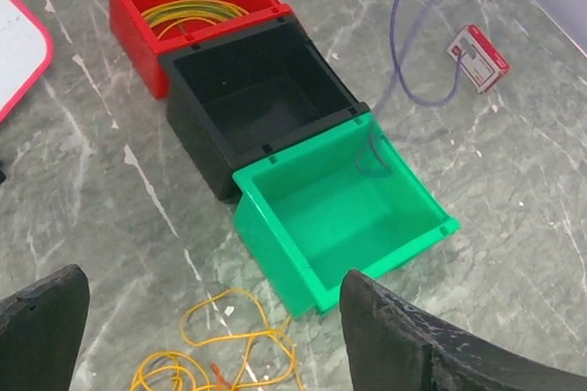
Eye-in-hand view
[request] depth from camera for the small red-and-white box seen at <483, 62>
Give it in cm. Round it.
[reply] 56 centimetres
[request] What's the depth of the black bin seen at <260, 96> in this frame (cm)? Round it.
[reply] 51 centimetres
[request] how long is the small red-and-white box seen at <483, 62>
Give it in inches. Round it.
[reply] 3 inches
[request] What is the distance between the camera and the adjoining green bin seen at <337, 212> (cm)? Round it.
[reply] 47 centimetres
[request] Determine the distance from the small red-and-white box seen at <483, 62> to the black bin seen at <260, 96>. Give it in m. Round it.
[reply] 0.27 metres
